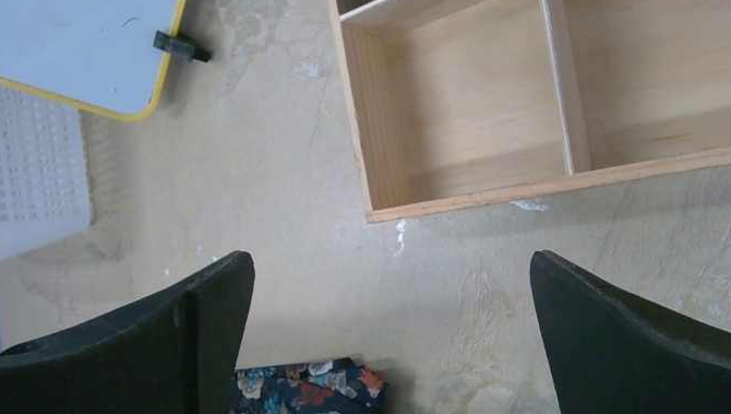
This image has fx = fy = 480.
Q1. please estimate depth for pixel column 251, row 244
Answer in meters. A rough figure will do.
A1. 0.39 meters

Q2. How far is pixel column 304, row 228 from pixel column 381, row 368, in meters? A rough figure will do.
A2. 0.11 meters

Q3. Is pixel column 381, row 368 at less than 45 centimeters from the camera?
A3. Yes

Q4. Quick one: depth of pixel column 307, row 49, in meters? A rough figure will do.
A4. 0.34 meters

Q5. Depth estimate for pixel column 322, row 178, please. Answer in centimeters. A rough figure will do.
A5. 34 centimeters

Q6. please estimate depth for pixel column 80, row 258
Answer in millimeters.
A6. 541 millimeters

